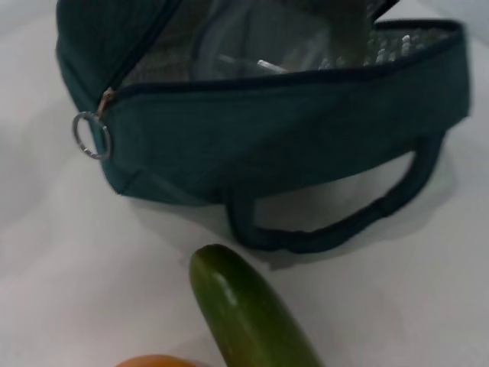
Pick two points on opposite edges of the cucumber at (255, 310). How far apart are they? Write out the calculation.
Physical size ≈ 4.4 cm
Edge pixels: (214, 338), (278, 296)
Size in pixels = sqrt((278 - 214)^2 + (338 - 296)^2) = 77 px
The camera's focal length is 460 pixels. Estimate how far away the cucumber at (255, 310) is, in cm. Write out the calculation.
Distance = focal length * physical size / size in pixels = 460 * 4.4 / 77 = 26.3 cm
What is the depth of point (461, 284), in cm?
31.1
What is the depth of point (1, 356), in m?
0.292
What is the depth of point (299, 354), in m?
0.250
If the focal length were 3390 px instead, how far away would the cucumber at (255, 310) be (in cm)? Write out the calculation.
Distance = focal length * physical size / size in pixels = 3390 * 4.4 / 77 = 193.7 cm
